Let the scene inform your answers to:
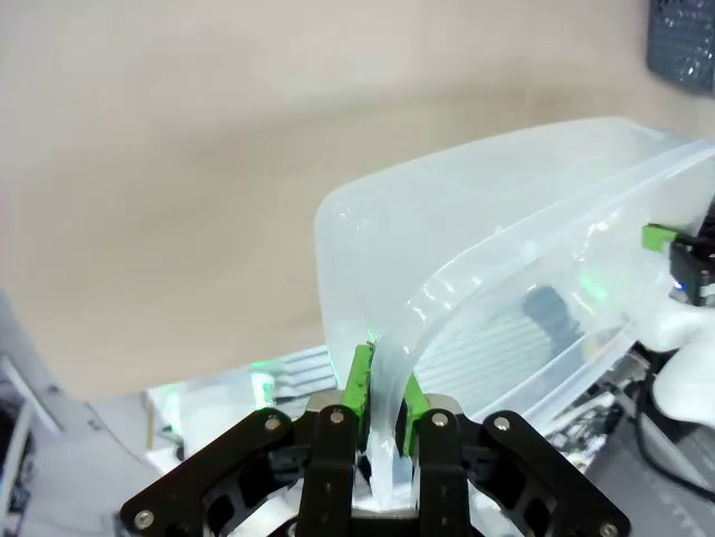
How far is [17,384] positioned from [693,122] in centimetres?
231.0

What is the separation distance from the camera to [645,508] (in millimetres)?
1931

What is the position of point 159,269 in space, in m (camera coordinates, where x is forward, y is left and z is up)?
(0.376, 0.200, 0.005)

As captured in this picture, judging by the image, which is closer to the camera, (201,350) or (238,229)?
(238,229)

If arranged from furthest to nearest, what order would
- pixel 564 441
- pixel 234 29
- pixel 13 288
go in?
pixel 564 441 → pixel 13 288 → pixel 234 29

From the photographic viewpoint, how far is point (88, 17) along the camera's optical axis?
24.1 cm

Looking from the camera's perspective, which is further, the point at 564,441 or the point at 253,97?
the point at 564,441

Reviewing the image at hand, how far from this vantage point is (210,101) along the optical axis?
1.041 feet

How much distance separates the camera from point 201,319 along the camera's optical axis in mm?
419

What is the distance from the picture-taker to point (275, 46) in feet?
1.02

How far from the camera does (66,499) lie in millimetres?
1641

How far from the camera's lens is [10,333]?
1158 mm

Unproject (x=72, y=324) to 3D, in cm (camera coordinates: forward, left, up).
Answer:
(37.0, 31.7, -5.6)

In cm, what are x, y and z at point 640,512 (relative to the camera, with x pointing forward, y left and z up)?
(193.5, -194.3, -163.4)

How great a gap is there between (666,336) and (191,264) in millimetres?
797

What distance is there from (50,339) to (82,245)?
5.30 inches

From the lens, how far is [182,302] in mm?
402

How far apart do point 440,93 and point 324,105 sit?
0.12 m

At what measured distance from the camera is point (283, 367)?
26.32 inches

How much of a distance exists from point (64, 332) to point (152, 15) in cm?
34.3

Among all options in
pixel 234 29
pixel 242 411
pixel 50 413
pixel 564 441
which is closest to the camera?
pixel 234 29

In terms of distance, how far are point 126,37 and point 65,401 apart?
5.625 ft
